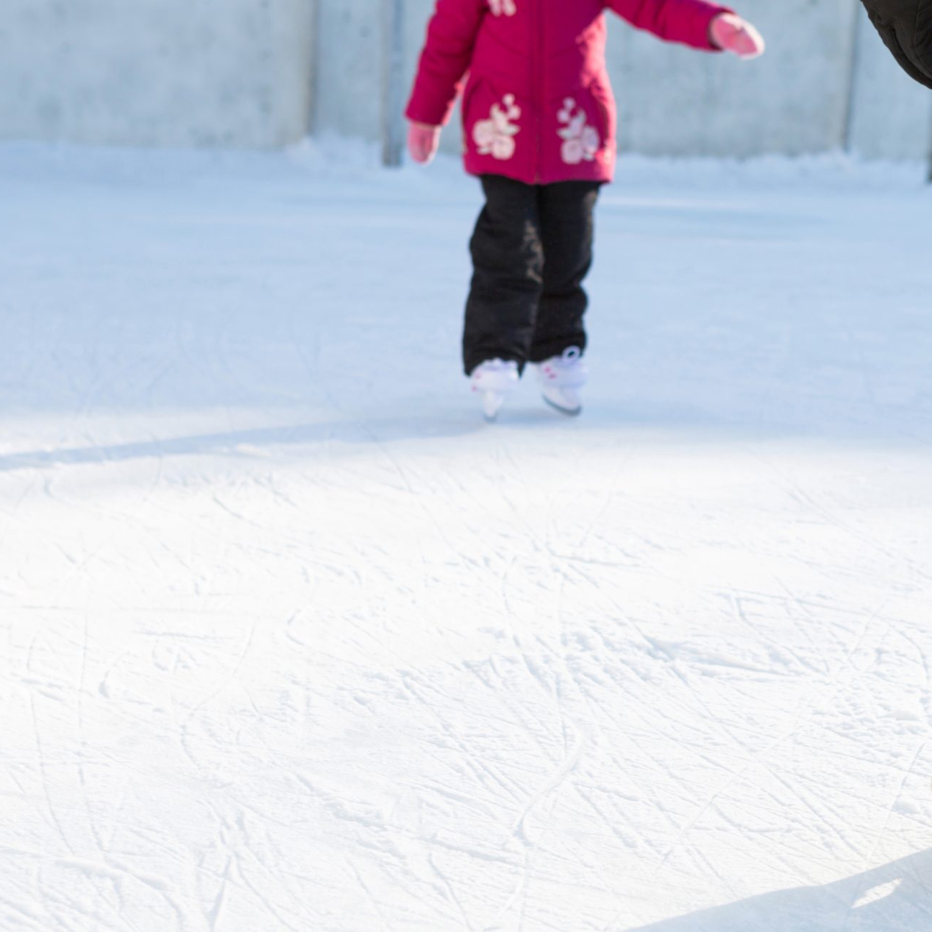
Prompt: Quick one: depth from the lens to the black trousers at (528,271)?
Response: 425 centimeters

